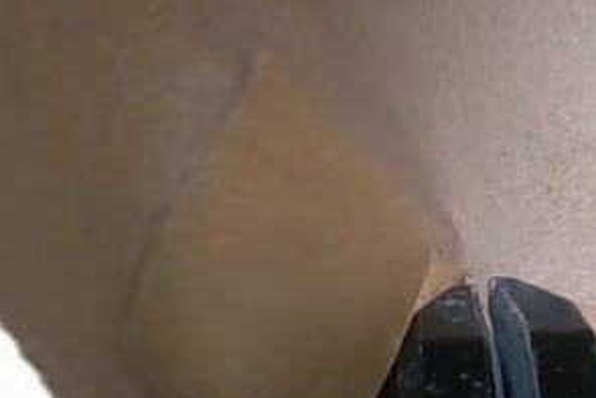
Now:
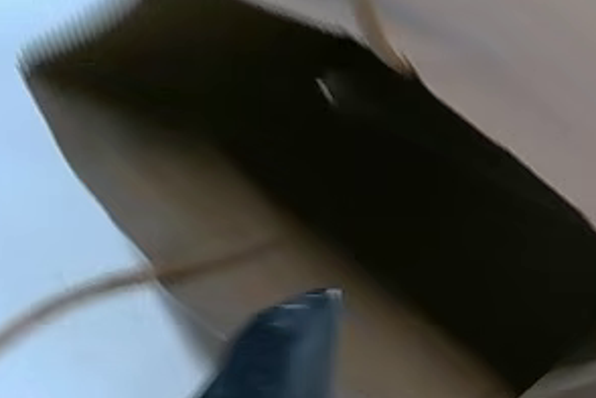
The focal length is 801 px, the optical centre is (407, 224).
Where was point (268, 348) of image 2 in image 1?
on the gripper
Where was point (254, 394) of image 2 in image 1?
on the gripper
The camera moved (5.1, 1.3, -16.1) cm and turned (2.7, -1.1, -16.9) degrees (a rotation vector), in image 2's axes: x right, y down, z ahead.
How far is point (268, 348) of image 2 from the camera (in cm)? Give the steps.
Match in image 1: it moves with the camera, so can't triangulate
Estimated depth ≈ 8.2 cm
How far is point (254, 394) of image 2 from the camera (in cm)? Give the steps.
Match in image 1: it moves with the camera, so can't triangulate
Estimated depth ≈ 7.4 cm
